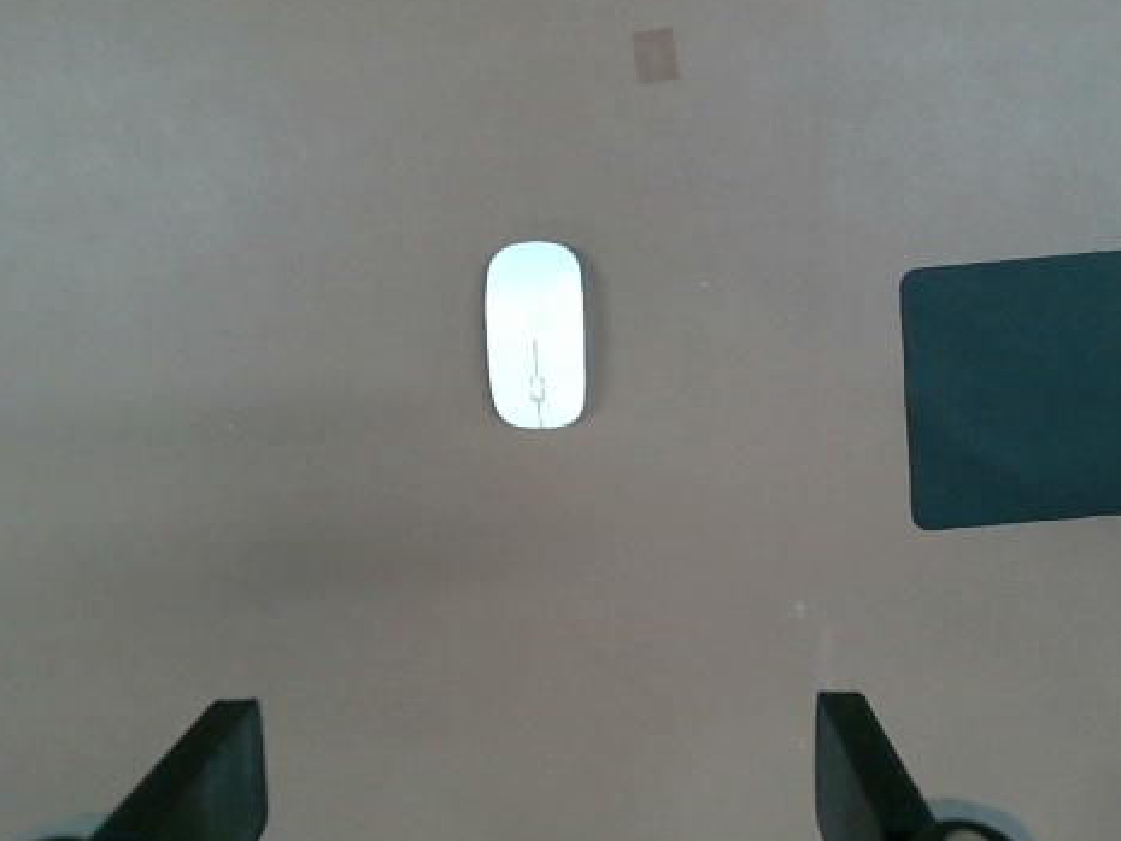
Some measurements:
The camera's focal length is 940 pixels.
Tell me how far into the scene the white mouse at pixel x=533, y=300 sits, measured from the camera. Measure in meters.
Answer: Somewhere near 0.556 meters.
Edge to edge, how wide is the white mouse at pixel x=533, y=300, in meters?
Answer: I'd put it at 0.058 meters.
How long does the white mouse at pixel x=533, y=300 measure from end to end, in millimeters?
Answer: Roughly 113 millimeters.
